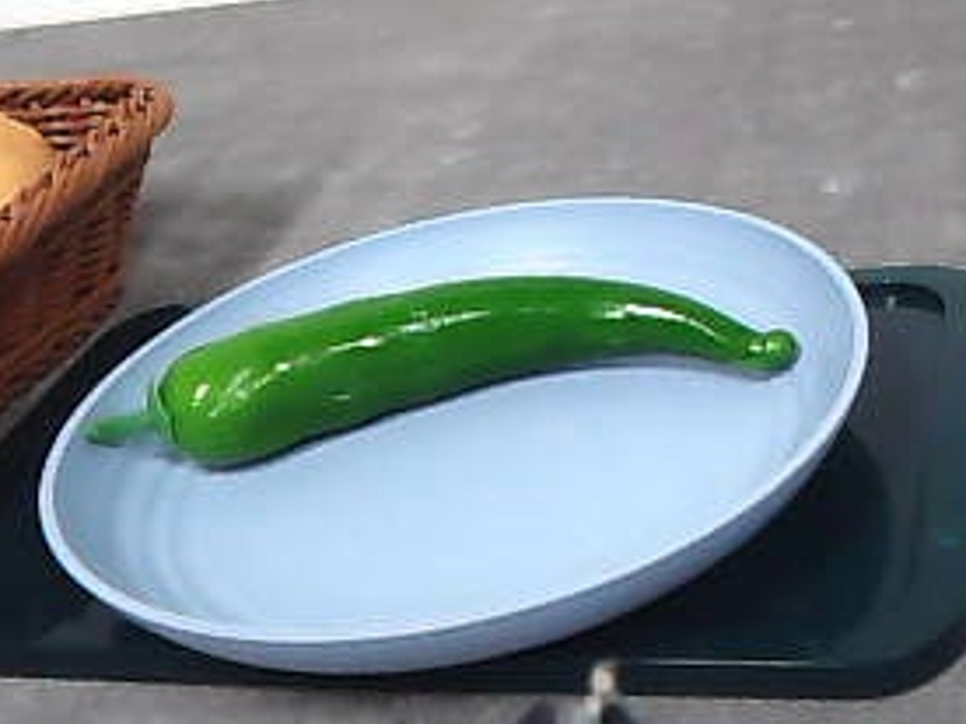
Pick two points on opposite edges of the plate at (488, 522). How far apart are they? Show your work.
True size: about 18.9 cm
Edges: (56, 559), (864, 317)
Apparent size = sqrt((864 - 56)^2 + (559 - 317)^2) = 843 px
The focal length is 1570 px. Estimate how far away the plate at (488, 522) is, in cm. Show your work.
Distance = focal length * true size / apparent size = 1570 * 18.9 / 843 = 35.2 cm
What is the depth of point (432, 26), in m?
0.710
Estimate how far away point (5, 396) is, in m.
0.464
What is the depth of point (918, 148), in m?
0.501
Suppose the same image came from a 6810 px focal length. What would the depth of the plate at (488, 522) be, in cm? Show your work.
Distance = focal length * true size / apparent size = 6810 * 18.9 / 843 = 152.7 cm
